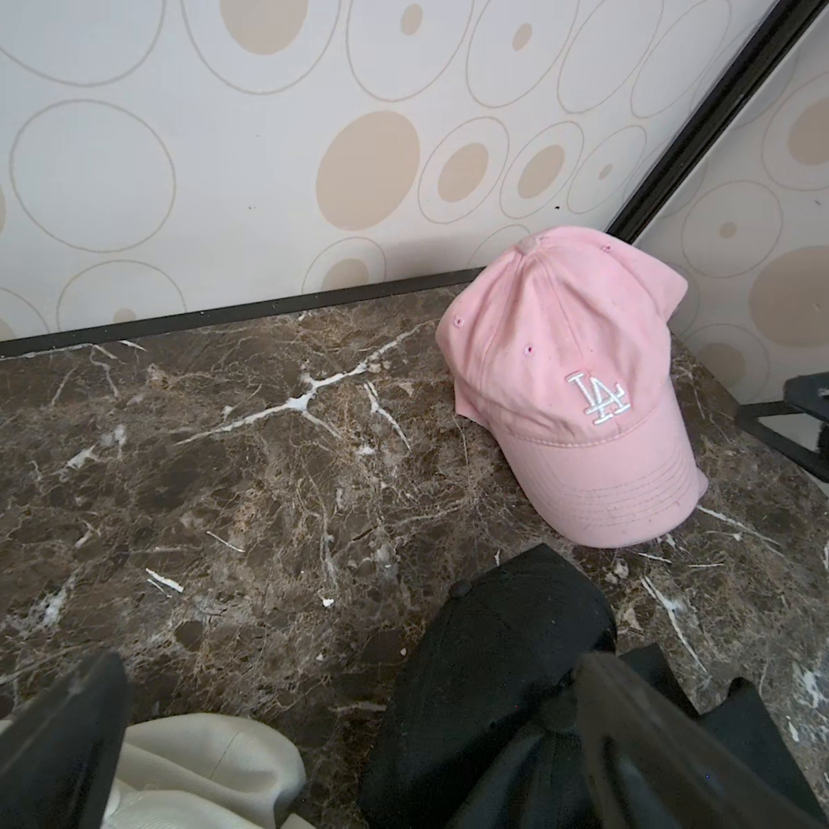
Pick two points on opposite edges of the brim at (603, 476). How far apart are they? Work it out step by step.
Physical size ≈ 12.6 cm
Edges: (528, 497), (692, 453)
Size in pixels = √((692 − 528)² + (497 − 453)²) = 170 px
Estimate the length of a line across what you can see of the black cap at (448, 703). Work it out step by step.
Physical size ≈ 16.8 cm
Edges: (359, 797), (577, 570)
Size in pixels = √((577 − 359)² + (797 − 570)²) = 315 px
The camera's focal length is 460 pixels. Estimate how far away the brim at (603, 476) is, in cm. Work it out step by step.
Distance from the camera = focal length × physical size / size in pixels = 460 × 12.6 / 170 = 34.1 cm
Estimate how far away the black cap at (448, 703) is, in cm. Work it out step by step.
Distance from the camera = focal length × physical size / size in pixels = 460 × 16.8 / 315 = 24.5 cm
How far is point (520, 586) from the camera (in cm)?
27.4
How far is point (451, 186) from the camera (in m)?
0.48
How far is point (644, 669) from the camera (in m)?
0.24
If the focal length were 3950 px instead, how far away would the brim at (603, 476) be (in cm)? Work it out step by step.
Distance from the camera = focal length × physical size / size in pixels = 3950 × 12.6 / 170 = 292.8 cm
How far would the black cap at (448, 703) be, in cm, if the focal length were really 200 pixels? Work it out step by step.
Distance from the camera = focal length × physical size / size in pixels = 200 × 16.8 / 315 = 10.7 cm
